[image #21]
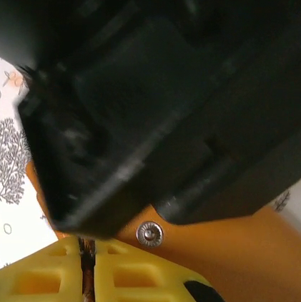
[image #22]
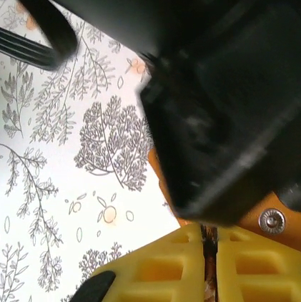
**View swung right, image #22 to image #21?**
yes

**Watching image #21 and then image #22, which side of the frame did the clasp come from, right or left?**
left

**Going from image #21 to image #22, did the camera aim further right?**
no

